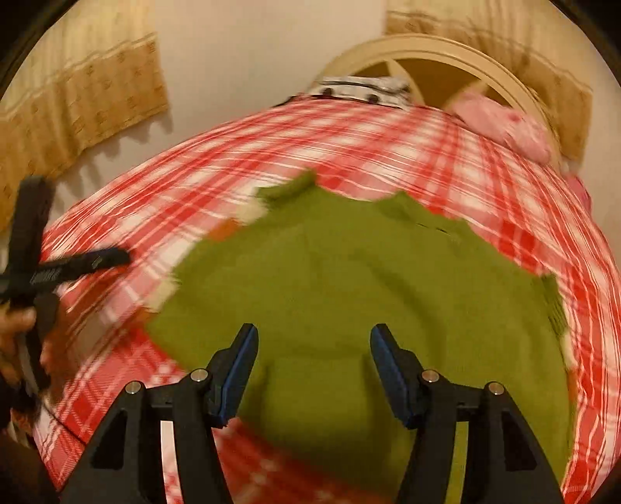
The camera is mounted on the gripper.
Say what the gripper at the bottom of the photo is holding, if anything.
The gripper is open and holds nothing between its jaws.
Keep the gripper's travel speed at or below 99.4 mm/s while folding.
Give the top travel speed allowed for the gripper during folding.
The top travel speed allowed is 99.4 mm/s.
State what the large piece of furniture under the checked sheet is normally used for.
sleeping or resting
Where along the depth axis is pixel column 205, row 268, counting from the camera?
21.7 cm
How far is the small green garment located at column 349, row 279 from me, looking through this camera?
20.8 cm
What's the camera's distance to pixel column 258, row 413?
13.0 cm
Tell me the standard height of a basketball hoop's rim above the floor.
A standard basketball rim is 10 feet (about 3.05 m) above the floor.
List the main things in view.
bed, checked sheet, green cloth item, pillows, headboard, curtains, hand, black gripper parts
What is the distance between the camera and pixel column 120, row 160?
100.3 cm
